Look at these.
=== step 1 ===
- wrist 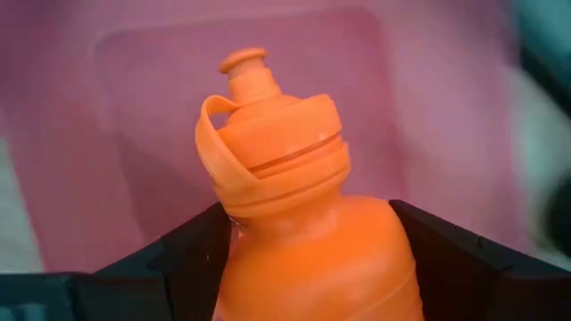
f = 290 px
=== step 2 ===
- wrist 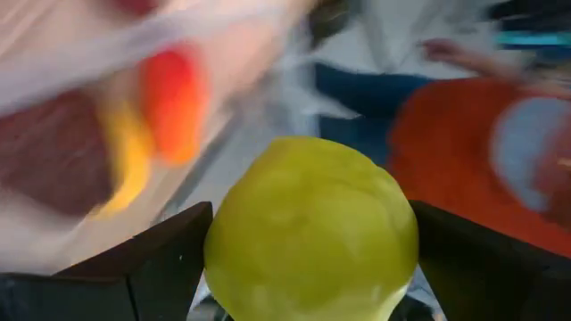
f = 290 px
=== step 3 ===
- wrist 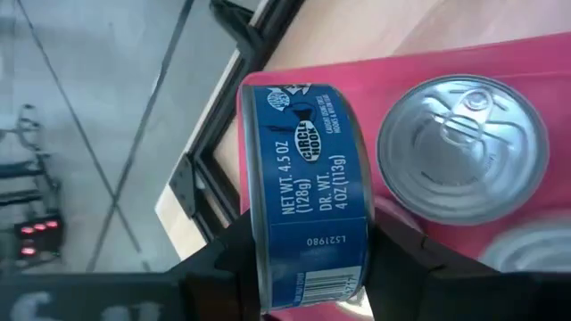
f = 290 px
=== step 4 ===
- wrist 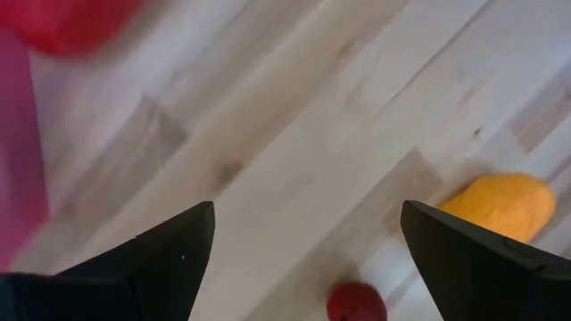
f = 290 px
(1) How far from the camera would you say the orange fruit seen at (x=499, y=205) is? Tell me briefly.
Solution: Depth: 22.0 cm.
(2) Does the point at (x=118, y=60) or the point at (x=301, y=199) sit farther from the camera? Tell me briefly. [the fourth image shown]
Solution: Farther: the point at (x=301, y=199)
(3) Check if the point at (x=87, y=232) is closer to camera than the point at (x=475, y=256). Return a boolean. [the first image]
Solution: false
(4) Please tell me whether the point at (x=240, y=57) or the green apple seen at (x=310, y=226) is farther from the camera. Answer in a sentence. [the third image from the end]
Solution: The point at (x=240, y=57) is farther.
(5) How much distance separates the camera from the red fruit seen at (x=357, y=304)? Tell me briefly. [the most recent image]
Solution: Depth: 22.9 cm.
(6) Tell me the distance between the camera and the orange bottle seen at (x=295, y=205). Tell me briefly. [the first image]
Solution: Depth: 8.0 cm.
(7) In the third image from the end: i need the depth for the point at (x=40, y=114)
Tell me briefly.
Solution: Maybe 18.5 cm.
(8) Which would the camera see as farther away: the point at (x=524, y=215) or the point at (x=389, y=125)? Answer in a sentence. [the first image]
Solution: The point at (x=524, y=215) is the farther one.
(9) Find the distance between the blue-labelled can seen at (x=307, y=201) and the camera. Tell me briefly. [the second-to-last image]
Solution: About 7.9 cm.
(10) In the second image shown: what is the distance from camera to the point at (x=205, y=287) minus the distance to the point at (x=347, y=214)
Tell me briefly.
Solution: 17.0 cm.
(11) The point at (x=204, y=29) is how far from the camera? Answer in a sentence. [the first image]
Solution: I'd estimate 15.2 cm.
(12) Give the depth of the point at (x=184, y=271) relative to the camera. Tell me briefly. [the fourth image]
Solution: 7.9 cm or so.
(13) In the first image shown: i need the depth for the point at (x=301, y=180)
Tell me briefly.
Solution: About 7.9 cm from the camera.
